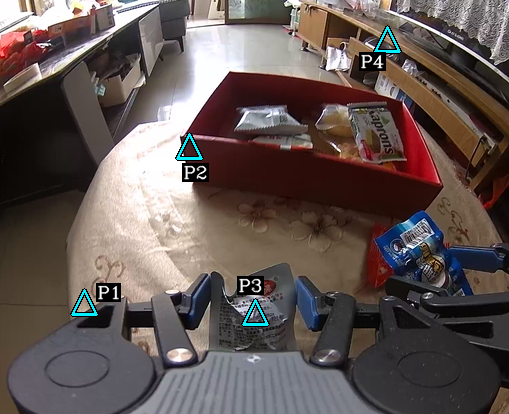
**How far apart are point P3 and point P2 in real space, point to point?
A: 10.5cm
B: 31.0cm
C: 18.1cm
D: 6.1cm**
C

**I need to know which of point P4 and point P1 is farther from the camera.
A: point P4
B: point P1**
A

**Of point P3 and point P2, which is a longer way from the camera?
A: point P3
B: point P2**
B

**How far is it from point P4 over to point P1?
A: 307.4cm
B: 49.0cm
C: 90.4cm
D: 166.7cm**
C

